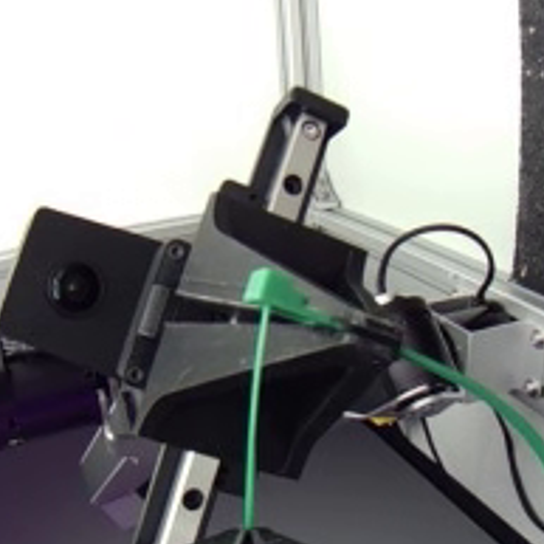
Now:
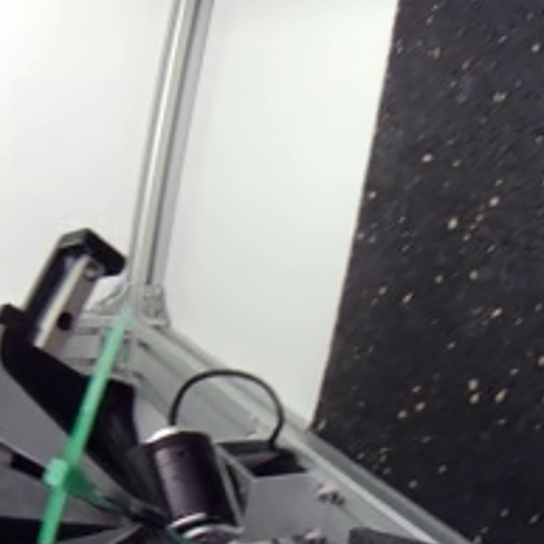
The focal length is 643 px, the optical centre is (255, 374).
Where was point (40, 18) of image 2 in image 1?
out of view
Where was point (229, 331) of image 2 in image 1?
[404, 203]
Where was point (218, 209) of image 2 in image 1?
[370, 80]
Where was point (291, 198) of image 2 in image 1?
[445, 52]
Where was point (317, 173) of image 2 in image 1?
[466, 21]
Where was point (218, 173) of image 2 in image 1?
[361, 44]
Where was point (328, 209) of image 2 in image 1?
[487, 55]
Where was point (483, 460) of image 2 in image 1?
out of view
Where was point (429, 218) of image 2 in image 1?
out of view
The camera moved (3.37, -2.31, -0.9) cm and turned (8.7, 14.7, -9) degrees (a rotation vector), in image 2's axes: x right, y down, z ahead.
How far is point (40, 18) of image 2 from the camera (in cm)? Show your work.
Same point in image 1: out of view, so can't triangulate
Depth by eye ≈ 63.6 cm
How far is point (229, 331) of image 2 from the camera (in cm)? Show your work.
Same point in image 1: (404, 203)
Lens distortion: too large to triangulate
Depth by eye ≈ 66.2 cm
